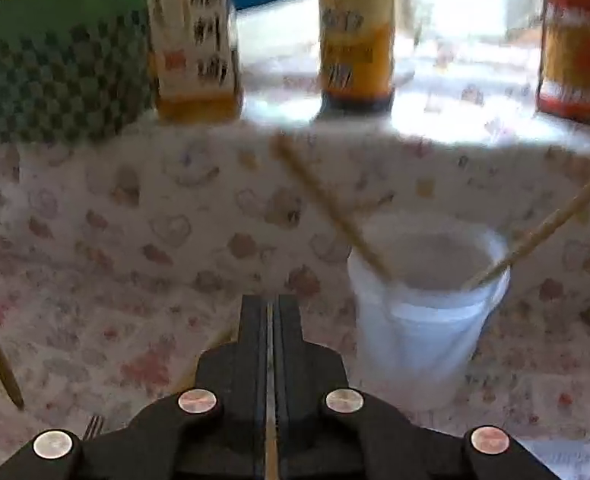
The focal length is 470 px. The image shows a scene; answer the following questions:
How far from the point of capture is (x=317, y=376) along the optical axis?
3.75 inches

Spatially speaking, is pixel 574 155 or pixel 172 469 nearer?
pixel 172 469

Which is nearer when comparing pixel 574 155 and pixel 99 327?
pixel 574 155

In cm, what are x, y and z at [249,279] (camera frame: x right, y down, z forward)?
(-3.9, 3.4, 39.9)

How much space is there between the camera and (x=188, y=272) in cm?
40.6

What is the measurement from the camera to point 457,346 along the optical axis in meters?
0.258

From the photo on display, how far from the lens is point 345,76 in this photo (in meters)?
0.332

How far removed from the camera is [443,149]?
31.1 cm

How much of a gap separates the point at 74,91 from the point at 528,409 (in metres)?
0.402

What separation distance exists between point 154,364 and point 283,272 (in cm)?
13.0

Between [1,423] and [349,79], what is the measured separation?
0.361m

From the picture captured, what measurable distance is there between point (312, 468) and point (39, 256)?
0.456 meters

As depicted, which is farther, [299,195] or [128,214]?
[128,214]

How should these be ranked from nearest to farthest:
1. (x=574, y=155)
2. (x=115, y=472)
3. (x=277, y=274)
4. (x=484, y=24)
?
(x=115, y=472) → (x=484, y=24) → (x=574, y=155) → (x=277, y=274)

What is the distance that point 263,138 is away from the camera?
1.093 feet

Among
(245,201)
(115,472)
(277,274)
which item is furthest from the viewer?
(277,274)

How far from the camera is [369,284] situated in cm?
25.6

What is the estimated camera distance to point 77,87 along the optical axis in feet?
1.017

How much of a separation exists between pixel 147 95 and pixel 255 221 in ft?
0.481

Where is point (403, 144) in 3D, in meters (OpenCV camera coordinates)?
(0.076, -0.066, 0.316)

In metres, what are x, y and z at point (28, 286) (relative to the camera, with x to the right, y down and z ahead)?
(-0.263, 0.052, 0.409)

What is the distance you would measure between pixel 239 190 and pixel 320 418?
28.5cm

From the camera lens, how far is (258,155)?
13.32 inches
